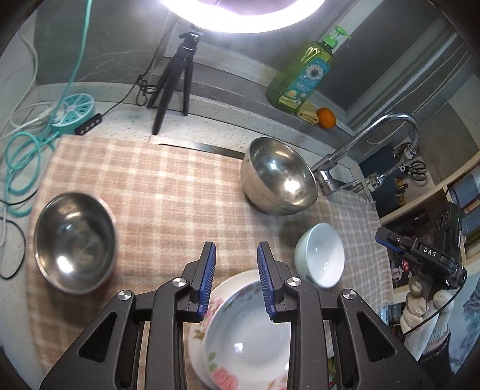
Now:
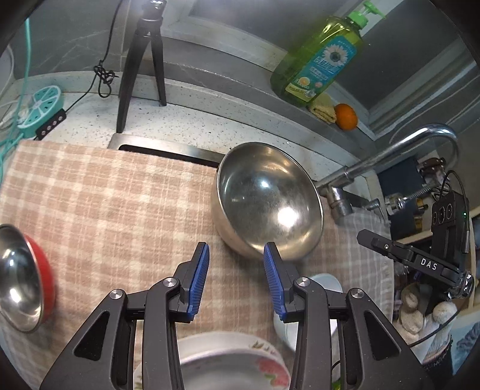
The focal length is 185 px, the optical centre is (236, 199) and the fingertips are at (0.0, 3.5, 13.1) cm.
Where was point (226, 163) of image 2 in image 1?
[250, 150]
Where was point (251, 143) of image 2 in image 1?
[262, 138]
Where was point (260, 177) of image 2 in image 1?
[270, 161]
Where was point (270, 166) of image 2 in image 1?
[275, 154]
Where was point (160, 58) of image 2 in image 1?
[189, 78]
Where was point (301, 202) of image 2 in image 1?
[299, 178]
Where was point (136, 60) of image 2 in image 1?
[175, 78]
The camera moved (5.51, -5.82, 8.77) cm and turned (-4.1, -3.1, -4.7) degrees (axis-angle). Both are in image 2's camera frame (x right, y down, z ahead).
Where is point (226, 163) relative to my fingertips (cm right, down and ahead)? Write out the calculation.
In image 1: (250, 150)
Lens distortion: small
Without the rotation = (250, 150) rotated by (4.1, 3.1, 4.7) degrees = (265, 137)
Shift in x = 265 − 226 = 39 px
Pixels from centre = 265 − 236 = 29 px
Depth = (focal length × move right − pixels from centre × move ahead) ÷ shift = (185 × 5.51 − 29 × 8.77) ÷ 39 = (1019.35 − 254.33) ÷ 39 = 765.02 ÷ 39 = 19.6 cm
Right of the camera = (x − centre x) × depth ÷ focal length = (226 − 236) × 19.6 ÷ 185 = -1.1 cm
Down from the camera = (y − centre y) × depth ÷ focal length = (163 − 199) × 19.6 ÷ 185 = -3.8 cm
From the fingertips = (right, down, depth) − fingertips = (-1.1, -3.8, 19.6) − (0.0, 3.5, 13.1) = (-1.1, -7.3, 6.5) cm
Between the fingers? no
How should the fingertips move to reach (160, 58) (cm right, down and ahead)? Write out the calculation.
In image 1: (189, 78)
Lens distortion: too large to triangulate
Depth by eye ≈ 19.1 cm
Right of the camera ≈ -10.9 cm
Down from the camera ≈ -20.2 cm
From the fingertips = (right, down, depth) − fingertips = (-10.9, -20.2, 19.1) − (0.0, 3.5, 13.1) = (-10.9, -23.7, 6.0) cm
Between the fingers? no
